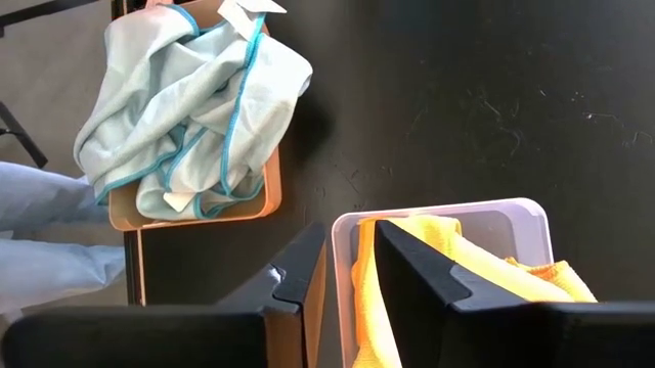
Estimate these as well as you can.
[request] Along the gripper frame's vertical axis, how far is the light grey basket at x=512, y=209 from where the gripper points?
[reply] 2.9 inches down
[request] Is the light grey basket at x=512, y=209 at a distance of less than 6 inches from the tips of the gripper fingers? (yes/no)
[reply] no
